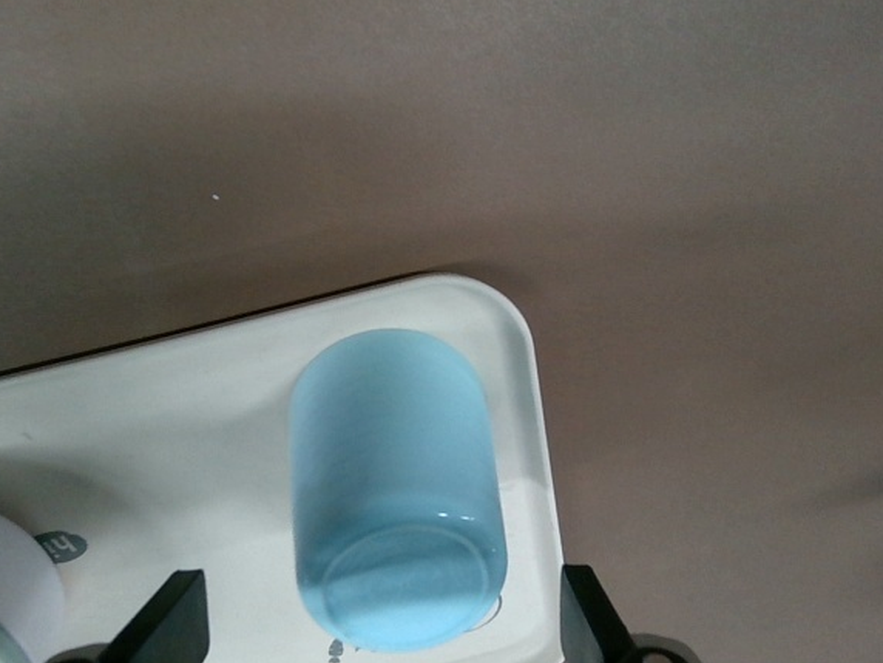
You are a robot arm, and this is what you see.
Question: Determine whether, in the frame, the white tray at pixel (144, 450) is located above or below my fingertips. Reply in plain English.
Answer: In the frame, the white tray at pixel (144, 450) is above the fingertips.

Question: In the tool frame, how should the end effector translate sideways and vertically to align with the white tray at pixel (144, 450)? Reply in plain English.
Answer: Aligning the claw with the white tray at pixel (144, 450) in the gripper's frame takes 10 centimetres to the left and 2 centimetres up.

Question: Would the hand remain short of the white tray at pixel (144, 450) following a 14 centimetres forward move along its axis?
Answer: nope

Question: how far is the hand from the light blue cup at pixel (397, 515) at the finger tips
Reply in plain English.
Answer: Right now, the light blue cup at pixel (397, 515) is 3 centimetres from the gripper tips.

